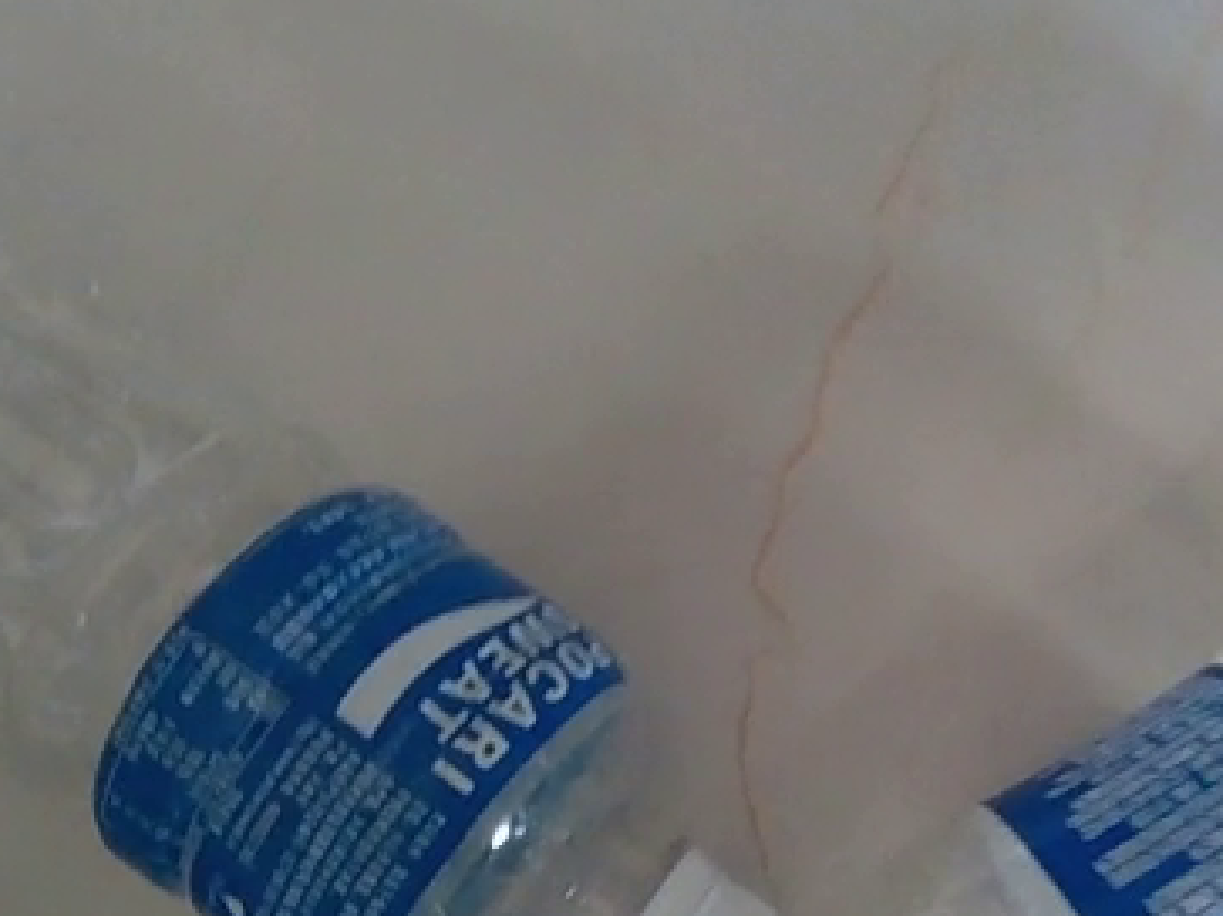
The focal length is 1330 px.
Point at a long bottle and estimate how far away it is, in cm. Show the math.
Position in the image: (352, 742)
Edges: (115, 854), (382, 494)
Apparent size = √((382 - 115)² + (854 - 494)²) = 448 px
Physical size ≈ 5.9 cm
Distance = focal length · physical size / apparent size = 1330 · 5.9 / 448 = 17.5 cm
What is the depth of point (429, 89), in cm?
24.3
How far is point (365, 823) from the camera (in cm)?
16.0
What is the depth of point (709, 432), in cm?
23.4
